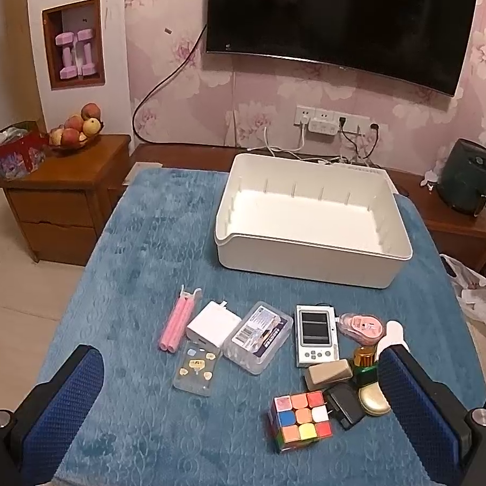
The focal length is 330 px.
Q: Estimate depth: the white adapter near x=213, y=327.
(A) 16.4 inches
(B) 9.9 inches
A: (A)
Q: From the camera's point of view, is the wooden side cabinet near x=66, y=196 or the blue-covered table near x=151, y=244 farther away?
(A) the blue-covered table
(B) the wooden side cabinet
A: (B)
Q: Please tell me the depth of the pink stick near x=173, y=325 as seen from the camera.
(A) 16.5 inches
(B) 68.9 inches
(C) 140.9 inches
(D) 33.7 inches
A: (A)
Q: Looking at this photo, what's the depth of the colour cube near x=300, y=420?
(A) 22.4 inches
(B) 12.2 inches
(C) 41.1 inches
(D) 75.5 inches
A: (B)
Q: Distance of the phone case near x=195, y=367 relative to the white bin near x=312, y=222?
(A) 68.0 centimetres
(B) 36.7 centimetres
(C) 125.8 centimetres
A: (B)
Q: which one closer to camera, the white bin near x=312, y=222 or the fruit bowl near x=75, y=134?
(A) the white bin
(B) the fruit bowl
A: (A)
